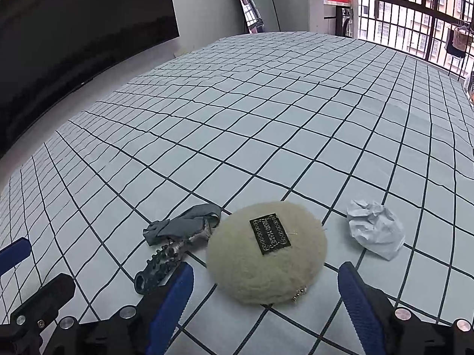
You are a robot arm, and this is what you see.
> If the arm adds an item to the right end of the row formed by the round cream fuzzy pouch @ 266,252 and the crumpled white paper ball @ 376,232, which one does it go next to, the round cream fuzzy pouch @ 266,252 or the crumpled white paper ball @ 376,232?
the crumpled white paper ball
> Suppose someone mistakenly exchanged the positions of the round cream fuzzy pouch @ 266,252 and the crumpled white paper ball @ 376,232. Would the crumpled white paper ball @ 376,232 end up on the right or left of the round cream fuzzy pouch @ 266,252 from this camera's view?
left
